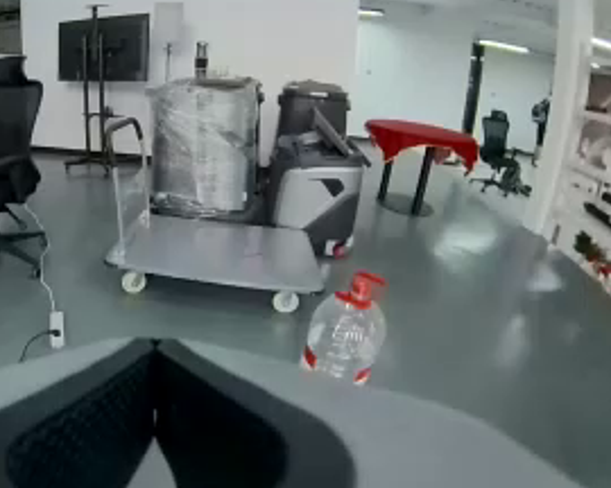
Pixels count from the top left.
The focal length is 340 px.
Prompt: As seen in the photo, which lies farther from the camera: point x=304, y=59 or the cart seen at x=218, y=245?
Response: Point x=304, y=59, by depth.

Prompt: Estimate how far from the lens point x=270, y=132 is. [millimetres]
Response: 3547 mm or so.

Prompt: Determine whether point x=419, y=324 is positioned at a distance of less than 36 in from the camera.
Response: No.

